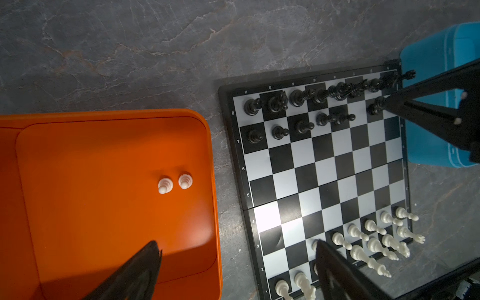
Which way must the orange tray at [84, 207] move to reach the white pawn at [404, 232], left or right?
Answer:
right
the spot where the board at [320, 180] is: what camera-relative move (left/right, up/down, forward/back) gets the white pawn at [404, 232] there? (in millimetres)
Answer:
left 149 millimeters / up 82 millimeters / back 34 millimeters
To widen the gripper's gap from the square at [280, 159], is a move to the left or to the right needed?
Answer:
left
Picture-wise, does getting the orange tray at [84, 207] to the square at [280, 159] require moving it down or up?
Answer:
up
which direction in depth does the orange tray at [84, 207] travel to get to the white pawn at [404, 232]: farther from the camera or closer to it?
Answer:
farther
